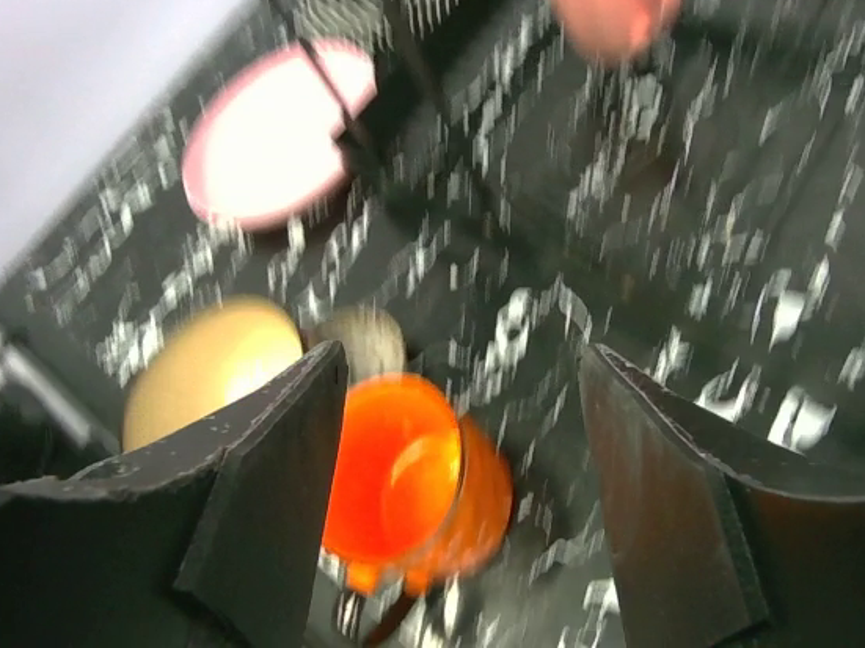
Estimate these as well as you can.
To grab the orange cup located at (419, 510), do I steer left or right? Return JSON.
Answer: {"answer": "left"}
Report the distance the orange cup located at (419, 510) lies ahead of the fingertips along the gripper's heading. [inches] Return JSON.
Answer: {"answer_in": 1.4}
